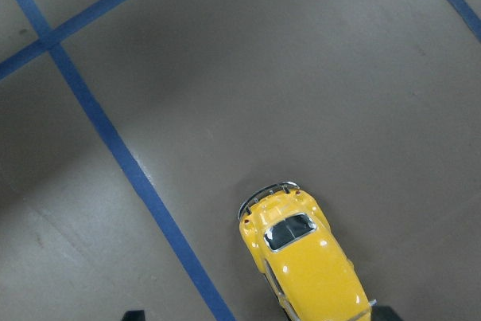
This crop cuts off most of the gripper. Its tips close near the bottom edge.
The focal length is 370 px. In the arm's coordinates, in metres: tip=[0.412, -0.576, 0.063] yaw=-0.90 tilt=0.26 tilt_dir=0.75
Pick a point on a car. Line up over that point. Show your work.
Car: at (292, 245)
Where the gripper would land: (251, 297)
Offset right in the image ≈ 0.021 m
Offset up in the image ≈ 0.031 m
Image right, in the arm's axes = (cos(yaw), sin(yaw)) = (cos(-0.90), sin(-0.90)) = (0.622, -0.783)
Image up, in the arm's axes = (-sin(yaw), cos(yaw)) = (0.783, 0.622)
Move = offset right × image right + offset up × image up = 0.021 × (0.622, -0.783) + 0.031 × (0.783, 0.622) = (0.037, 0.003) m
New position = tip + move = (0.412, -0.576) + (0.037, 0.003) = (0.449, -0.573) m
Length of the move = √(0.037² + 0.003²) = 0.037 m
Lined up already (within 0.02 m)? 0.037 ≥ 0.02, so no
